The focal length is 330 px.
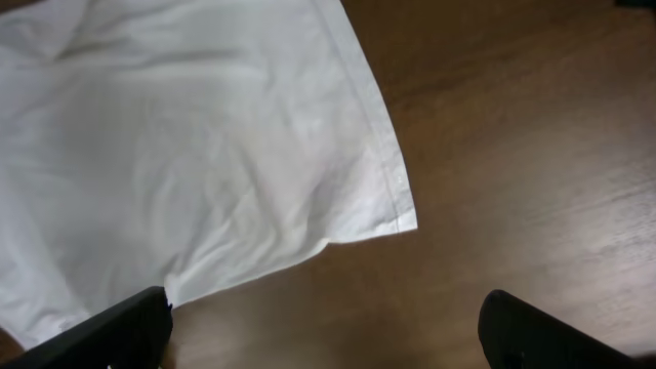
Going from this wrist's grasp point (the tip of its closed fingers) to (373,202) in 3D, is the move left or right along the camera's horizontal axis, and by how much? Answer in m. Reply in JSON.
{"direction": "right", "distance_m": 0.049}

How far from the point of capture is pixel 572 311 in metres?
0.32

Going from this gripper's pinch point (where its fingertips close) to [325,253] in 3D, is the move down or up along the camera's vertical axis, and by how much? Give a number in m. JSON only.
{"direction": "down", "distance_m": 0.042}

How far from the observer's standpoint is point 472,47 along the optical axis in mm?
286

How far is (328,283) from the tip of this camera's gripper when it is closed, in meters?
0.28

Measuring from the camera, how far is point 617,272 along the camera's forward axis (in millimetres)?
303

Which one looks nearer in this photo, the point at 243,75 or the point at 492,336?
the point at 492,336

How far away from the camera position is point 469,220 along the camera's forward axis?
1.050ft

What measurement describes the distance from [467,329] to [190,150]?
35.6 centimetres

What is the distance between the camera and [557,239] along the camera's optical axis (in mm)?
307

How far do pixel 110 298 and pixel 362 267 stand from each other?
351 millimetres

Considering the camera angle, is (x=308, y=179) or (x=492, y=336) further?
(x=308, y=179)

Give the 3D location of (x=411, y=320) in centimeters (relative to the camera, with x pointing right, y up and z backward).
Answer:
(9.3, -14.8, -35.8)

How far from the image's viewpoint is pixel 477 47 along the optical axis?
0.28 meters

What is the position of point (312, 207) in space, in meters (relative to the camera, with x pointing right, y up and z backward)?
(-0.014, -0.026, -0.352)

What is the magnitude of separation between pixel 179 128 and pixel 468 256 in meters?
0.33

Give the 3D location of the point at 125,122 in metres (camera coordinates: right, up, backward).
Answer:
(-0.229, 0.070, -0.380)

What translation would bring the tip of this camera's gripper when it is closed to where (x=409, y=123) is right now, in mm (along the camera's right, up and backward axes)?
(79, 91, -217)

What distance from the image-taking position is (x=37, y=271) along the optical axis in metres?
0.47

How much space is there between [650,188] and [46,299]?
2.383 ft

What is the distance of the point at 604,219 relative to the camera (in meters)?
0.29

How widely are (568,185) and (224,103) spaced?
0.34 m

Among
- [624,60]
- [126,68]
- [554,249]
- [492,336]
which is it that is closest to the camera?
[492,336]

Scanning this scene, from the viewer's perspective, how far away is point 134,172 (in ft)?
1.29

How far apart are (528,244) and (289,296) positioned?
255mm

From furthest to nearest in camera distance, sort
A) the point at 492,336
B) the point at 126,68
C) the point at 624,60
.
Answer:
the point at 126,68 > the point at 624,60 > the point at 492,336
